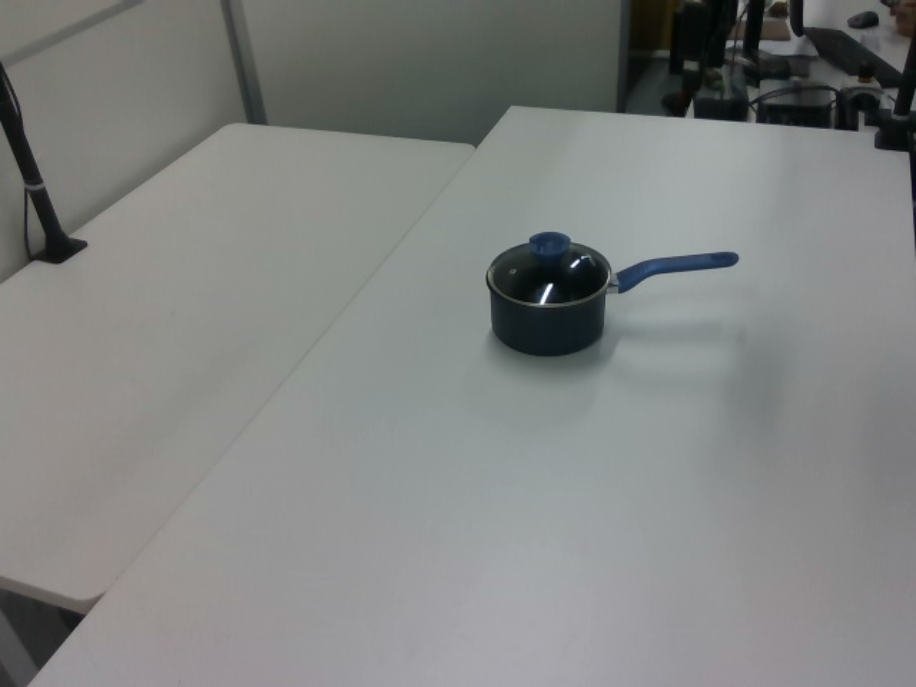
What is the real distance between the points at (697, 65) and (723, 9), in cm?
6.5
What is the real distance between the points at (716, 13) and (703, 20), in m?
0.045
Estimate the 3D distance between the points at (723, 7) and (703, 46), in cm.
4.8
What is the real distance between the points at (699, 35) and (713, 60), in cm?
13.1
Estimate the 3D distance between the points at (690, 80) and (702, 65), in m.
0.021
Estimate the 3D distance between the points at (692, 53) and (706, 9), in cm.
4.8
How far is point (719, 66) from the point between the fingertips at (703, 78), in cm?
4.4
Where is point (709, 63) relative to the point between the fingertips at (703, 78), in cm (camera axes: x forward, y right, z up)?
3.1, 1.6, 2.7
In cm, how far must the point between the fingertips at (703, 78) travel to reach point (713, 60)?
4.4
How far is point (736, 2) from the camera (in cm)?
105.2
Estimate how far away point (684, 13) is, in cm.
96.2
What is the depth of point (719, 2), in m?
0.990
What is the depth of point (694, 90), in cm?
102.1
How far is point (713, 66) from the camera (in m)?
1.087
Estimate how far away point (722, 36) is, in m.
1.064
